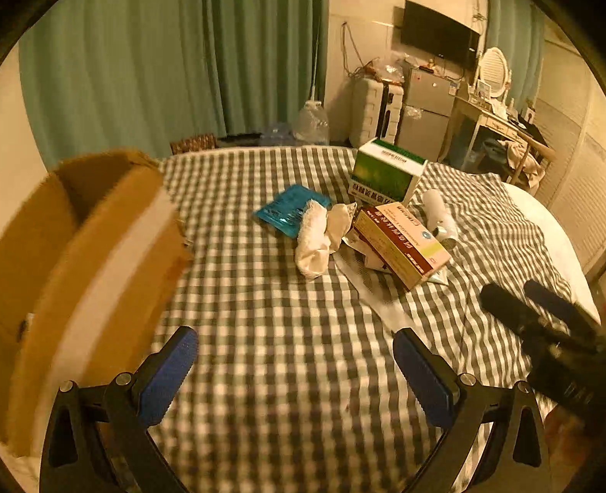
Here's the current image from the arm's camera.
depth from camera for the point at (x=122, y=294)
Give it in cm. 14.1 cm.
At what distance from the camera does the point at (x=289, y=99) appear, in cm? 164.9 cm.
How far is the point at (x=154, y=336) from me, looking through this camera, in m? 0.198 m.
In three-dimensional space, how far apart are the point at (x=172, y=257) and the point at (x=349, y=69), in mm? 1893 mm.
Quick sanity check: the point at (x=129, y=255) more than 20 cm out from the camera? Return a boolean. False
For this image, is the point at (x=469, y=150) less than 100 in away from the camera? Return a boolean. True
